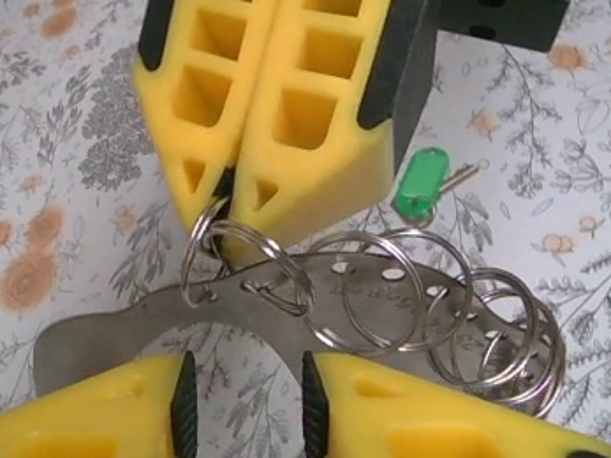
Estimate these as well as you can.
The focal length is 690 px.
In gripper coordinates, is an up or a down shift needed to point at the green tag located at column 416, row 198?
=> down
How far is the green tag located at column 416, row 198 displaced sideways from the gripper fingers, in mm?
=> 98 to the right
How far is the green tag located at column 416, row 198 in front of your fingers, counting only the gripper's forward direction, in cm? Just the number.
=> 26.2
